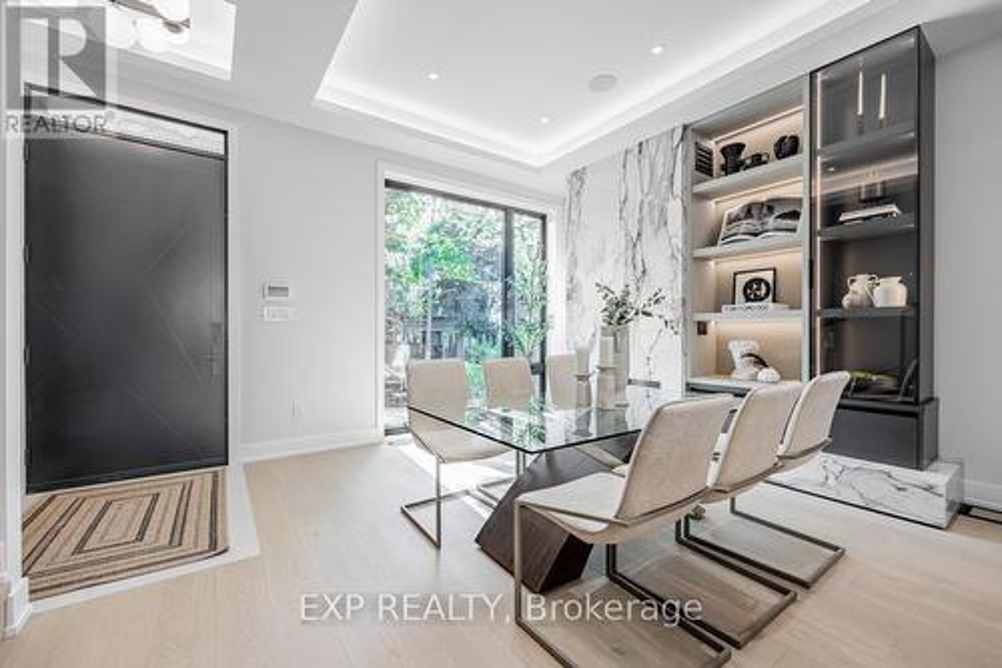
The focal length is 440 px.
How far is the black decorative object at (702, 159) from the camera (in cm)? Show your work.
Edges: (703, 143), (703, 175)
Real span ~ 28.7 cm
Span in pixels = 175 - 143 = 32 px
Distance = focal length * real span / span in pixels = 440 * 28.7 / 32 = 394.6 cm
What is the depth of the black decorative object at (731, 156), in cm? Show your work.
Edges: (733, 142), (732, 173)
Real span ~ 26.8 cm
Span in pixels = sqrt((733 - 732)**2 + (173 - 142)**2) = 31 px
Distance = focal length * real span / span in pixels = 440 * 26.8 / 31 = 380.4 cm
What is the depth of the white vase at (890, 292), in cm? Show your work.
Edges: (872, 292), (907, 292)
Real span ~ 22.5 cm
Span in pixels = 907 - 872 = 35 px
Distance = focal length * real span / span in pixels = 440 * 22.5 / 35 = 282.9 cm
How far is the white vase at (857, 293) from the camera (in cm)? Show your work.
Edges: (841, 300), (873, 299)
Real span ~ 21.8 cm
Span in pixels = sqrt((873 - 841)**2 + (300 - 299)**2) = 32 px
Distance = focal length * real span / span in pixels = 440 * 21.8 / 32 = 299.8 cm
